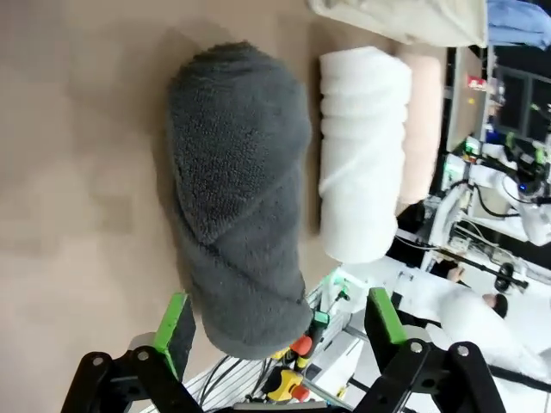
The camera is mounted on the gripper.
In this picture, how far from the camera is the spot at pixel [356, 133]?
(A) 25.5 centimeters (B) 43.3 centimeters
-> A
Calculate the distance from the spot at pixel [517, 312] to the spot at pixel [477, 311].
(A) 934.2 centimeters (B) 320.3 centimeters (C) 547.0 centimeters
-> B
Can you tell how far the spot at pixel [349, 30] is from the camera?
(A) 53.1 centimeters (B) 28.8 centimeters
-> B
